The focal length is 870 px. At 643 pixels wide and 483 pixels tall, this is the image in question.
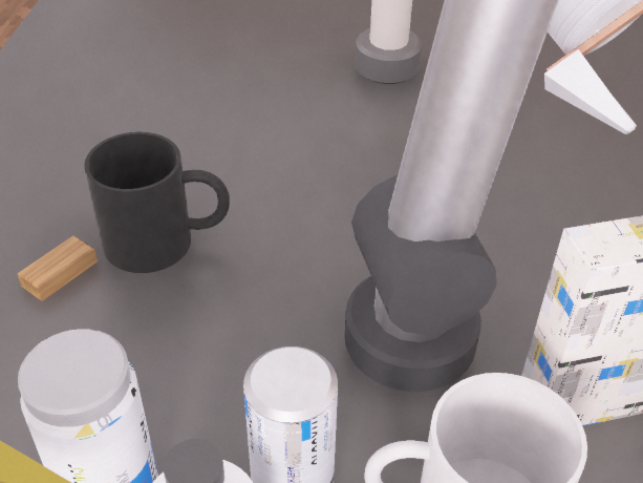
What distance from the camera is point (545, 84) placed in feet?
2.19

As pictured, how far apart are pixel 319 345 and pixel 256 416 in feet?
0.66

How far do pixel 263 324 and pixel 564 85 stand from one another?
0.29 m

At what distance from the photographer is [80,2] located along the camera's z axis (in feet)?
3.46

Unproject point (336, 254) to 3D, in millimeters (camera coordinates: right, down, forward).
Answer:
(13, 11, 747)

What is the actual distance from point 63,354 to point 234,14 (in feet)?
2.15

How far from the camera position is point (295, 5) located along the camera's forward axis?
1.06 metres

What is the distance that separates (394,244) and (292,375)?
0.440 feet

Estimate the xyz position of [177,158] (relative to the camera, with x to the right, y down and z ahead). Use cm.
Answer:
(-11.5, -6.7, 69.6)

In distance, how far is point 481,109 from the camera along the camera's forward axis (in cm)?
49.7

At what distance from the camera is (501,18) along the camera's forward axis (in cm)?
46.1

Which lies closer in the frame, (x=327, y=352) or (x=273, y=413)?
(x=273, y=413)

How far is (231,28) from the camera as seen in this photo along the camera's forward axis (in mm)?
1016

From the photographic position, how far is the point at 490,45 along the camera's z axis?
472 mm

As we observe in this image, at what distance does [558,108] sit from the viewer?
35.75 inches
